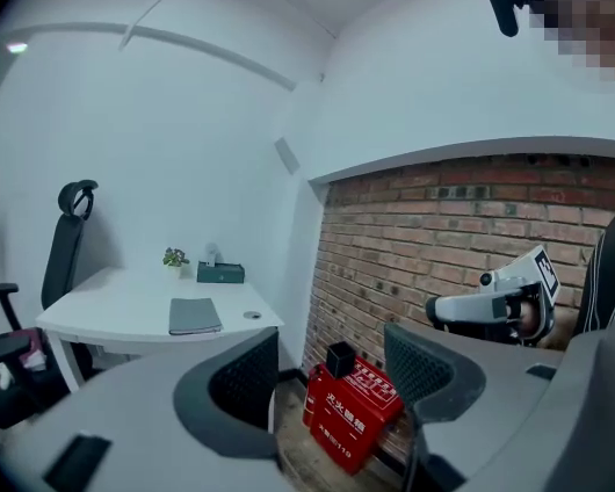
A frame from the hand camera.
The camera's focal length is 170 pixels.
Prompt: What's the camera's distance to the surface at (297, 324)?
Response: around 112.9 cm

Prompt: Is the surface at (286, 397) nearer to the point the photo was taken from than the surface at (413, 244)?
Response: no

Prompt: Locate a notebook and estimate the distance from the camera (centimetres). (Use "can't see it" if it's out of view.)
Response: (194, 317), 48.6 cm

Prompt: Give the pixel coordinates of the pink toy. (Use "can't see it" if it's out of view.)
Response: can't see it

